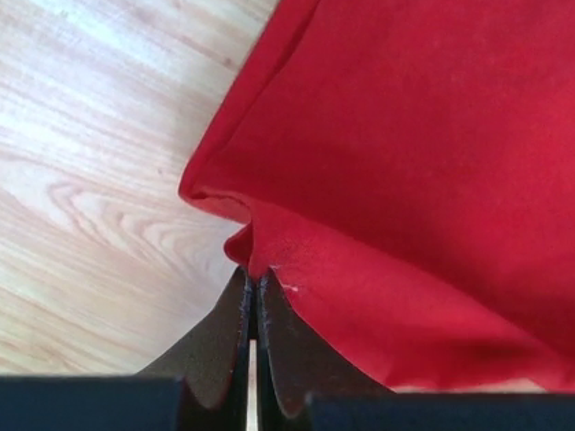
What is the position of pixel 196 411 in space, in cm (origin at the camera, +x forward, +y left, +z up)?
(4.2, 0.7, -1.5)

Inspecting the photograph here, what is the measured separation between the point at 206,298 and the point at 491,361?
0.505 ft

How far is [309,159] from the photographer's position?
0.23 m

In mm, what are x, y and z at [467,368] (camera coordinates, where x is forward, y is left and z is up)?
(286, -94, -80)

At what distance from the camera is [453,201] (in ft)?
0.81

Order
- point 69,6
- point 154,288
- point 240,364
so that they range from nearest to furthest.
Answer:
point 240,364 < point 69,6 < point 154,288

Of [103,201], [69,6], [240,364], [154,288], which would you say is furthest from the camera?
[154,288]

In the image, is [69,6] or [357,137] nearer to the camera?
[69,6]

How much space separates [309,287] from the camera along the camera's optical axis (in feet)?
0.80

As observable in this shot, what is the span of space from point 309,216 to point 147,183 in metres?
0.07

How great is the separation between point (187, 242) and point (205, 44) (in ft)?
0.29

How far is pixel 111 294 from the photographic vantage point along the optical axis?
247 millimetres

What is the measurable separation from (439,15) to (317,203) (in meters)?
0.09

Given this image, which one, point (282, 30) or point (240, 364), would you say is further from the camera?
point (282, 30)

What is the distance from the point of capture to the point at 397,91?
8.84 inches

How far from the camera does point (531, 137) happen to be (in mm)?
244

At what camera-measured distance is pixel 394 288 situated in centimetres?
25.2

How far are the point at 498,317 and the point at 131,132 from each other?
0.20 m

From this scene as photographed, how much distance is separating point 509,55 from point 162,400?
23.3 cm

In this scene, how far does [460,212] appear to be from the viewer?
0.821 ft

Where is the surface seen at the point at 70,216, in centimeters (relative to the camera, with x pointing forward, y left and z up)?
(22.9, 9.5, 0.0)

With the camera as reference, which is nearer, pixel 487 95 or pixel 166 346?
pixel 487 95

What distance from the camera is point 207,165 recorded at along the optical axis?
0.23m
